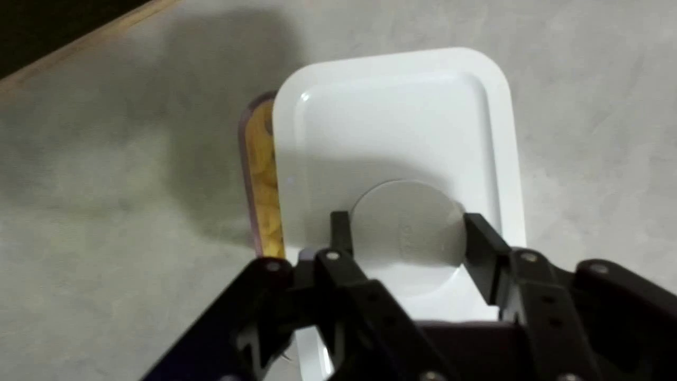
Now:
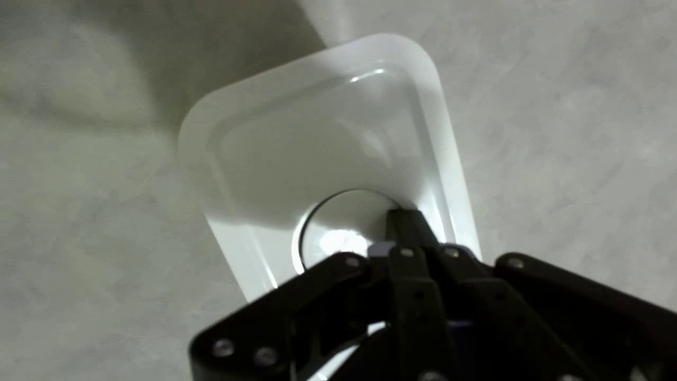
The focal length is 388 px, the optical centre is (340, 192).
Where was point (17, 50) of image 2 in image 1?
[97, 179]
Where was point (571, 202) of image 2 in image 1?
[608, 113]
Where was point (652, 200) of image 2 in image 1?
out of view
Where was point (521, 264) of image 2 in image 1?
on the gripper
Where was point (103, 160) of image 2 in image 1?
[181, 237]
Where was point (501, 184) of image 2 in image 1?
[525, 125]
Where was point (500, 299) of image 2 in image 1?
on the gripper
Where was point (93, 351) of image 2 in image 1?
out of view
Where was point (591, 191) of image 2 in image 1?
[624, 95]
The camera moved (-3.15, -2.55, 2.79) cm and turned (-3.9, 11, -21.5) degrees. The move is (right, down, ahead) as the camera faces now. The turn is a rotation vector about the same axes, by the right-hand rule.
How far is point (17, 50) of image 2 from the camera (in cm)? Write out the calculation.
Match in image 1: (97, 179)
Lens distortion: small
Corrected for the turn = (97, 179) rotated by (3.9, -11, 21.5) degrees = (7, 30)
Shift in y = 30 - 50 = -20 px
Pixels from centre = 30 - 192 = -162 px
Depth = (focal length * move down - pixels from centre * move ahead) / shift = (388 * (-2.55) - (-162) * 2.79) / (-20) = (-989.4 - (-451.98)) / (-20) = -537.42 / (-20) = 26.9 cm
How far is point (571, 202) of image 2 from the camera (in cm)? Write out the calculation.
Match in image 1: (608, 113)
Lens distortion: small
Corrected for the turn = (608, 113) rotated by (3.9, -11, 21.5) degrees = (526, 177)
Shift in x = 526 - 571 = -45 px
Pixels from centre = 526 - 340 = 186 px
Depth = (focal length * move right - pixels from centre * move ahead) / shift = (388 * (-3.15) - 186 * 2.79) / (-45) = (-1222.2 - 518.94) / (-45) = -1741.14 / (-45) = 38.7 cm
